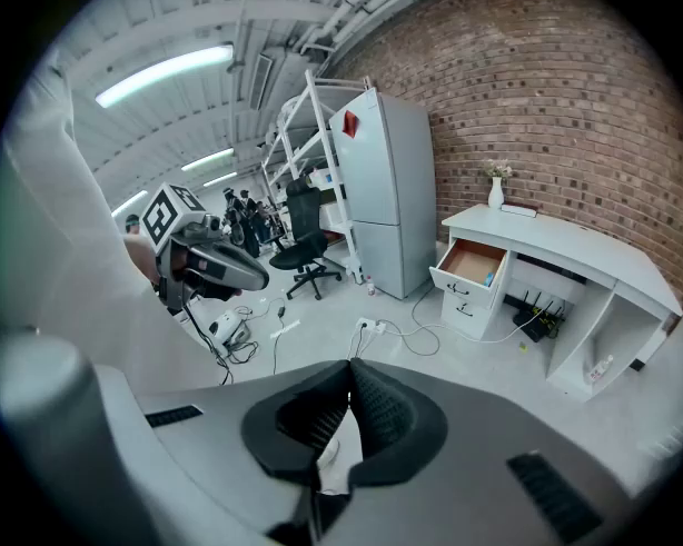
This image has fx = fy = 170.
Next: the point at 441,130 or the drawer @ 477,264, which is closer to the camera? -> drawer @ 477,264
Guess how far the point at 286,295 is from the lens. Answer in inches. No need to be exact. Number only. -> 81
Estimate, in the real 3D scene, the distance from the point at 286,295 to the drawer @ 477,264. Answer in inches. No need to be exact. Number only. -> 78
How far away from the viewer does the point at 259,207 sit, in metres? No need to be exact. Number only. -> 4.73
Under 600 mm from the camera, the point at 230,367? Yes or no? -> no
